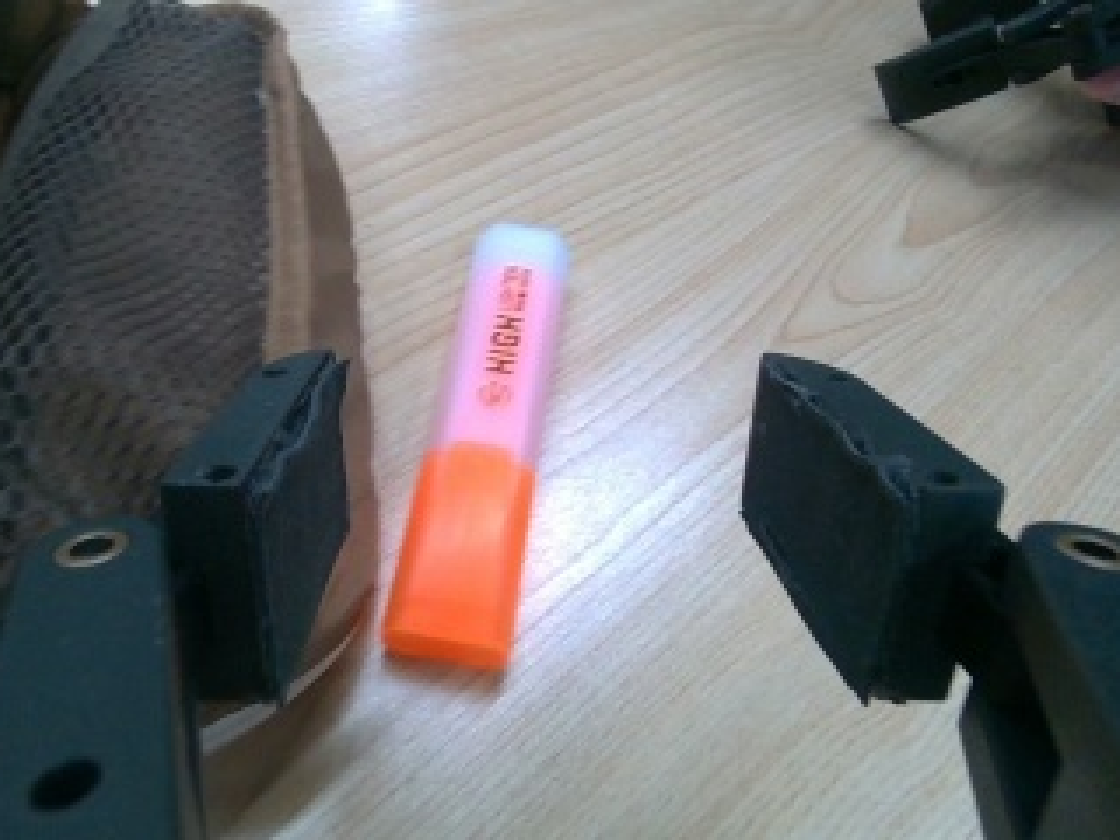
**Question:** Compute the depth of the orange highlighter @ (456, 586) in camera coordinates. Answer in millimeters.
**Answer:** 141 mm.

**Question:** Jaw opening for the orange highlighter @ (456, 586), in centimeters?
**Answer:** 2.2 cm.

